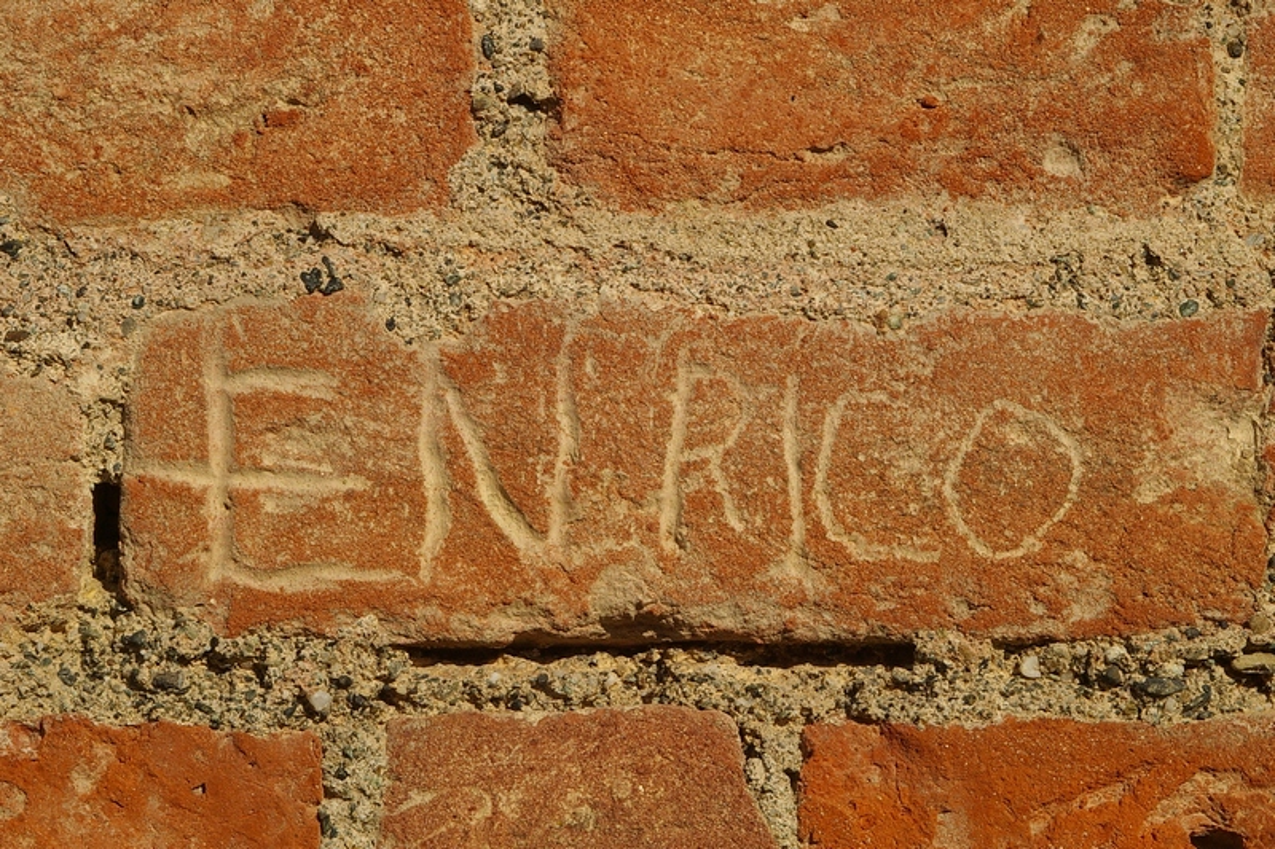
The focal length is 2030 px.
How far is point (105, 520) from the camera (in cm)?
43.3
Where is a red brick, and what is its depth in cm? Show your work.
Pixel: (698, 477)
Opposite edges: (133, 469), (1256, 477)
Apparent size = √((1256 − 133)² + (477 − 469)²) = 1123 px
Actual size ≈ 23.5 cm
Depth = focal length × actual size / apparent size = 2030 × 23.5 / 1123 = 42.5 cm
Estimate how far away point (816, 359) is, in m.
0.423
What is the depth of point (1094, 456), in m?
0.423
